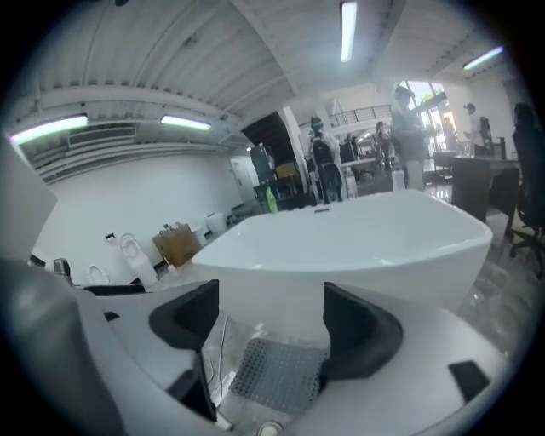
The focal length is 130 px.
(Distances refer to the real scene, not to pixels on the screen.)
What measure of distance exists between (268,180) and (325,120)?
2.099m

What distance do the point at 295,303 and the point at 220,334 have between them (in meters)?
0.720

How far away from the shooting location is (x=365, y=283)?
0.301m

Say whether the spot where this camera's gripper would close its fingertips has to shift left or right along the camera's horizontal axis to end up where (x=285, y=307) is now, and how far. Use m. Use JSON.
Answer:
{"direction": "right", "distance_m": 0.070}

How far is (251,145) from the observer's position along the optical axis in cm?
488.9

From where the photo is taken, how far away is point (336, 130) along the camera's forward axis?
21.302 ft

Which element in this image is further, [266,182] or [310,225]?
[266,182]

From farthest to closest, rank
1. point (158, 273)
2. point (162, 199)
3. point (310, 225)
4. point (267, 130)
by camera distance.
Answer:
point (267, 130) > point (162, 199) > point (158, 273) > point (310, 225)

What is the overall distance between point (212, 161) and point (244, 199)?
1.975 m

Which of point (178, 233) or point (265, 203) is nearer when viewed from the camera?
point (178, 233)

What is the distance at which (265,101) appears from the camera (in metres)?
2.581

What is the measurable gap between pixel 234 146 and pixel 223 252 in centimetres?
471.3

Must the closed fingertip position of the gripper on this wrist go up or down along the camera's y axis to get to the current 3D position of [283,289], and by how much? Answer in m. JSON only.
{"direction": "down", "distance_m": 0.200}

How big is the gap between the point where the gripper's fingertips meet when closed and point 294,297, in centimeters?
42.0

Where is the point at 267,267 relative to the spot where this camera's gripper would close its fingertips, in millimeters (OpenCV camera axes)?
(-5, 114, 328)

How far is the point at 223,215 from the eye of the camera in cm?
344.0

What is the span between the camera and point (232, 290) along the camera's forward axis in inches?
23.88

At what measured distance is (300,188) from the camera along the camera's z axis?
3396 mm

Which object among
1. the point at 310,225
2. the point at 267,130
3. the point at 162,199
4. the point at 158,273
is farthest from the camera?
the point at 267,130

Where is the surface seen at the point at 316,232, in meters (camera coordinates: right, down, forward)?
(0.312, 0.082, 0.859)

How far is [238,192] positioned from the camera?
4969 millimetres

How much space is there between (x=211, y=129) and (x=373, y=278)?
4176 mm

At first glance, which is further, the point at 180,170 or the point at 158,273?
the point at 180,170

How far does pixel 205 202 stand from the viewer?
358.0 cm

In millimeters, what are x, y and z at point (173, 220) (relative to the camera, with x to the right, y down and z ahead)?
(-2356, -2, 2664)

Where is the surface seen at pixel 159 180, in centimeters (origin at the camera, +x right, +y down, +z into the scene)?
(-264.3, -95.2, 241.4)

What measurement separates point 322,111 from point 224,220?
3.765 m
